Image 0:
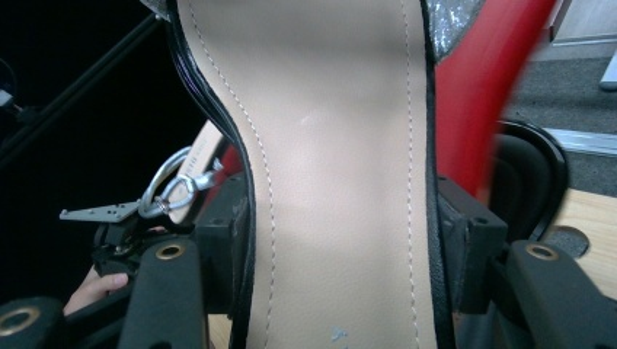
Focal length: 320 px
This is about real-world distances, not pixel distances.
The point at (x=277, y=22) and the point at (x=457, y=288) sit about 8.2 cm from each other.
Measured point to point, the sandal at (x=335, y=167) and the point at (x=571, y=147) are 138.7 cm apart.
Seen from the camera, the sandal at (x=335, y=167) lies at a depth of 8.6 cm.
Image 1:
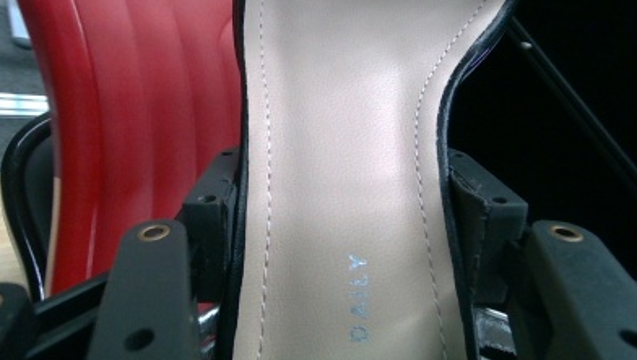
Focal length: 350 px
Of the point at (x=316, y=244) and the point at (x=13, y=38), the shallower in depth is the point at (x=316, y=244).
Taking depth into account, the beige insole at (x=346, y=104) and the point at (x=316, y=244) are 3.7 cm apart.
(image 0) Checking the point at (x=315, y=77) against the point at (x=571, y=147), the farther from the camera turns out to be the point at (x=571, y=147).
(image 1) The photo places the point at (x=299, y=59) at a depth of 9.4 cm.
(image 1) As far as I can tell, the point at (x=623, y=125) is 92.5 cm from the camera.
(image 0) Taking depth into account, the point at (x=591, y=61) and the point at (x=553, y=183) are 146.1 cm apart.
